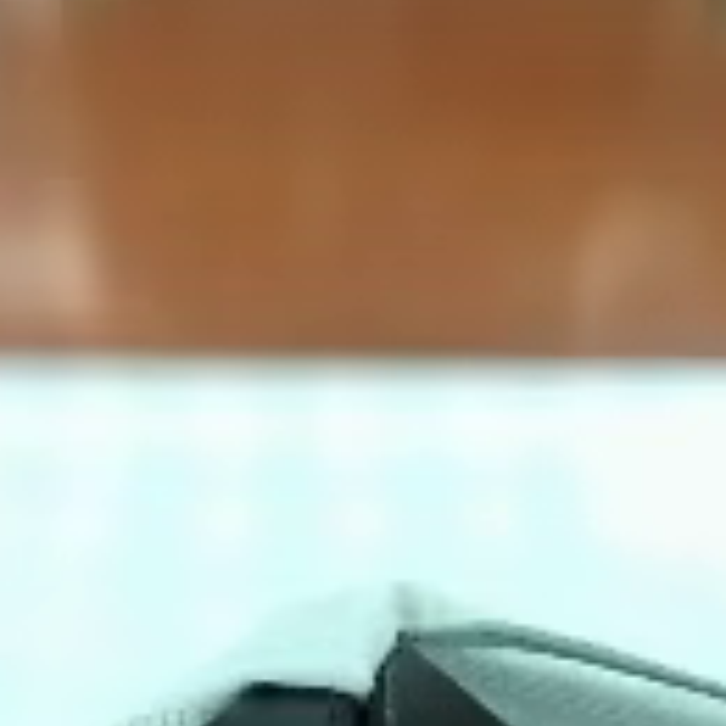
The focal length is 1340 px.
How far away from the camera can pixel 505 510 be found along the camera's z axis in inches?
30.21

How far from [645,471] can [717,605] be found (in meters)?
0.099

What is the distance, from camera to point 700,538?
0.762 m

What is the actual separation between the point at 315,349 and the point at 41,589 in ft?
0.765

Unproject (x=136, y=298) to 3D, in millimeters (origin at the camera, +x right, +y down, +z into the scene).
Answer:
(-140, -40, 841)

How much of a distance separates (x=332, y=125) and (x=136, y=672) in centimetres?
31.6

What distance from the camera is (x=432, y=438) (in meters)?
0.799

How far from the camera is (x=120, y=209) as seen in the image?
2.616ft

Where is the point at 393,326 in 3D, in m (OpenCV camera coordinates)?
(0.019, -0.023, 0.852)

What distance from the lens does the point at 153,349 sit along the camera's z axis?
0.839m

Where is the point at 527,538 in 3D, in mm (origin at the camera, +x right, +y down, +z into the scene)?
(93, 100, 754)

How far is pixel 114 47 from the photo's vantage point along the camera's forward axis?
728 mm

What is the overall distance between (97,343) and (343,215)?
0.175 meters

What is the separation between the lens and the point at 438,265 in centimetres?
82.3

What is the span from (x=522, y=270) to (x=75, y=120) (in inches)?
10.87

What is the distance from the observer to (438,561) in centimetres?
74.0

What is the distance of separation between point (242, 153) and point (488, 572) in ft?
0.897

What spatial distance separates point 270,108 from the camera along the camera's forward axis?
2.462ft
